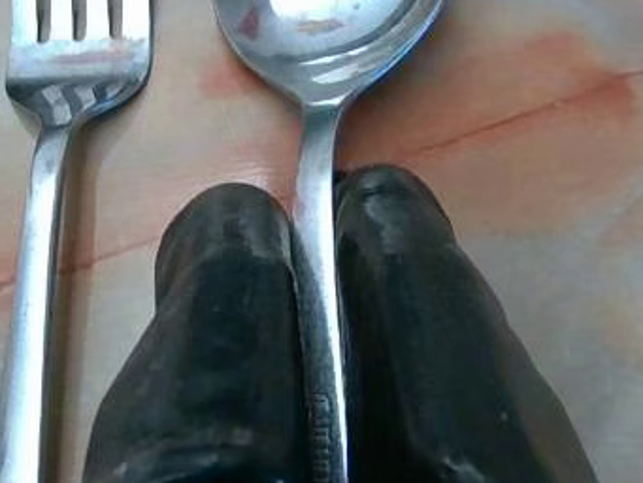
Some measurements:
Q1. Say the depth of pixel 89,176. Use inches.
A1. 4.4 in

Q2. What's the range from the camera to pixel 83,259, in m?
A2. 0.104 m

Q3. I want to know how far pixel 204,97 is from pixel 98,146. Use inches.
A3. 0.7 in

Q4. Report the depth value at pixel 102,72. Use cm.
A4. 11.9 cm

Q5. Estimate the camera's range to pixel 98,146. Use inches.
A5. 4.5 in

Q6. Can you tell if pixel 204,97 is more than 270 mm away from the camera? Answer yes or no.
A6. No

